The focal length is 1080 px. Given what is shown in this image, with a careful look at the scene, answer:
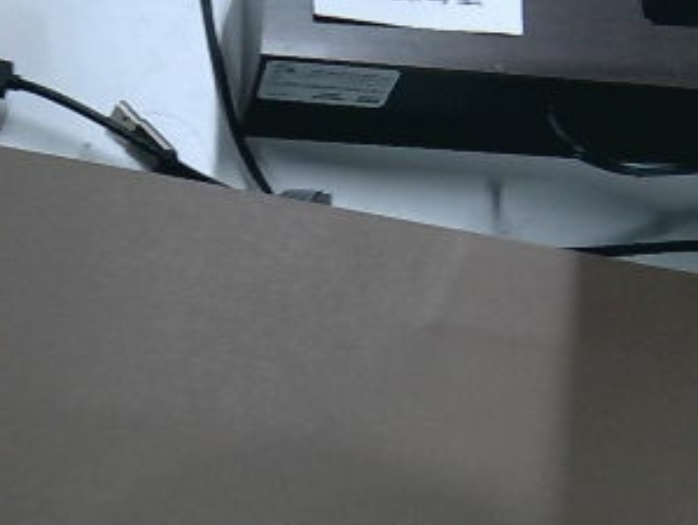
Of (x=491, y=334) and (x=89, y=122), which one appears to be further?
(x=89, y=122)

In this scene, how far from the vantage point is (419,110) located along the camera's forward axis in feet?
1.44

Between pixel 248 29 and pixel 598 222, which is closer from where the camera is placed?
pixel 248 29

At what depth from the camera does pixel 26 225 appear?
324mm

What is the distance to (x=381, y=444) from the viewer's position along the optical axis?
12.80 inches

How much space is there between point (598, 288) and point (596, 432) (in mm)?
48

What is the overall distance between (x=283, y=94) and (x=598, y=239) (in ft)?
0.51

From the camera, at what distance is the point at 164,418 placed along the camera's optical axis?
31.4cm

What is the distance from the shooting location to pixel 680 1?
0.34m

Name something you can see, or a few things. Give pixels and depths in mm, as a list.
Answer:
- black box (533, 10): 421 mm

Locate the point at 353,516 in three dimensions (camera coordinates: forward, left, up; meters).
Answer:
(0.316, -0.002, -0.076)

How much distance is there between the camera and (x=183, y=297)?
0.33 metres

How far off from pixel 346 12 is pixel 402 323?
12.8 cm

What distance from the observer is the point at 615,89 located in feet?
1.40

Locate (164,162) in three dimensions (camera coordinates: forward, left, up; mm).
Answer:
(435, 74, 40)

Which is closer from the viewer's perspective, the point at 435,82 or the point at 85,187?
the point at 85,187

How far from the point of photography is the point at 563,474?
1.097 feet

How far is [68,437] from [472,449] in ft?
0.40
